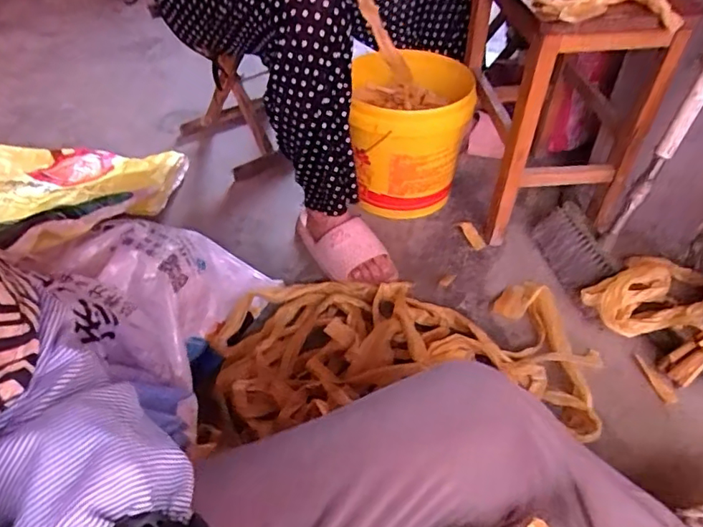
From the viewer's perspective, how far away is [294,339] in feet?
2.729

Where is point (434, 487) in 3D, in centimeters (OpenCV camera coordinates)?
(5.6, 15.1, 36.7)

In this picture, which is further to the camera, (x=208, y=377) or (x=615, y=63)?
(x=615, y=63)

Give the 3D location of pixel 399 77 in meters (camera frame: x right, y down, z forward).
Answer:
(0.093, -0.360, 1.050)

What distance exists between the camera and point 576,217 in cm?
94.4

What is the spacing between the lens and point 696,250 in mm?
923

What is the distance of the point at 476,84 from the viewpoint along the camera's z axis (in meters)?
1.006

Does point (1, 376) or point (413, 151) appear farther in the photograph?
point (413, 151)

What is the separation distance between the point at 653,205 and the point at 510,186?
317 mm

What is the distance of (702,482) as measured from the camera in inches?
27.04

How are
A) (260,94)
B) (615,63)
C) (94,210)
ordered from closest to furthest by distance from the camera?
(94,210) < (615,63) < (260,94)

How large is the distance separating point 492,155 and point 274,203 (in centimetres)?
50.8

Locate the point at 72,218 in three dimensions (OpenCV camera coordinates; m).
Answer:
(-0.354, -0.058, 0.678)

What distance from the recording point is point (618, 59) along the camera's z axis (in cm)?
106.8

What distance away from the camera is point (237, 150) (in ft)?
3.951

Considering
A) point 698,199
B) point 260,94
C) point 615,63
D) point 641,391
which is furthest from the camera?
point 260,94

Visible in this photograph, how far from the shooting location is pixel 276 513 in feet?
1.213

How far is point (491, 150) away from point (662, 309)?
21.05 inches

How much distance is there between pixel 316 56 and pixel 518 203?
0.543 metres

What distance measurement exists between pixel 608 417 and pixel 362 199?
572 mm

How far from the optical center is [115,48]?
1698 millimetres

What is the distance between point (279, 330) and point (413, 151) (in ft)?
1.301

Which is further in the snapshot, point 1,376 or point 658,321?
point 658,321
